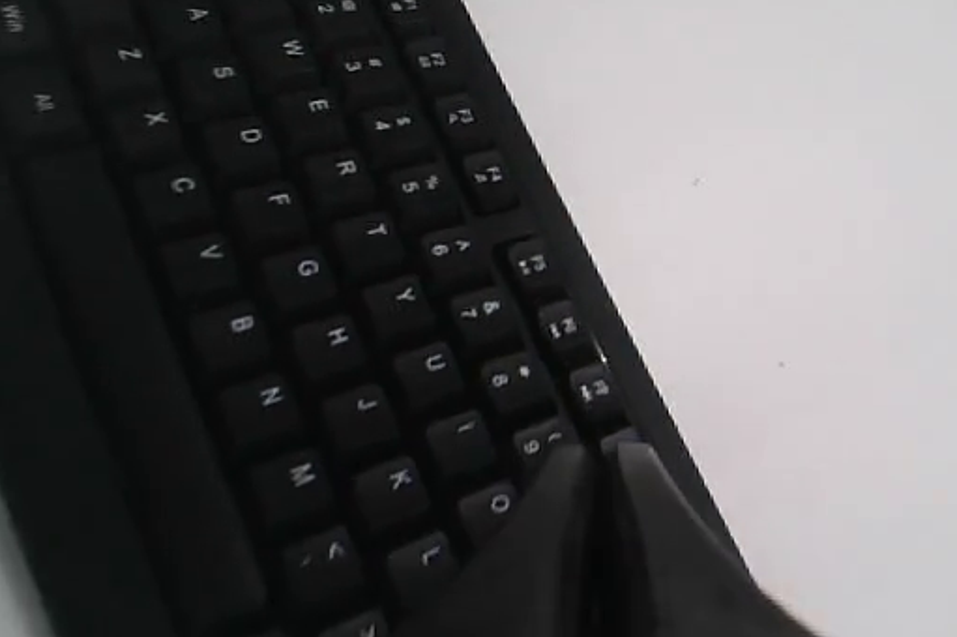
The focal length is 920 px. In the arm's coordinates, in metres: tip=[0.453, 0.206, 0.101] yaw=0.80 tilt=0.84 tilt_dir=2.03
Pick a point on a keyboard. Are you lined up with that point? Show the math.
Keyboard: pixel (302, 321)
Where the gripper would land if it went straight down: (406, 627)
Error right in the image ~ -0.035 m
Error up in the image ~ 0.066 m
Image right, in the arm's axes = (cos(yaw), sin(yaw)) = (cos(0.80), sin(0.80)) = (0.697, 0.717)
Image up, in the arm's axes = (-sin(yaw), cos(yaw)) = (-0.717, 0.697)
Move = error right * image right + error up * image up = -0.035 * (0.697, 0.717) + 0.066 * (-0.717, 0.697) = (-0.072, 0.021) m
Goal = tip + move = (0.453, 0.206) + (-0.072, 0.021) = (0.381, 0.227) m
Length of the move = sqrt((-0.072)**2 + 0.021**2) = 0.075 m
Lined up (within 0.02 m)? 0.075 >= 0.02, so no
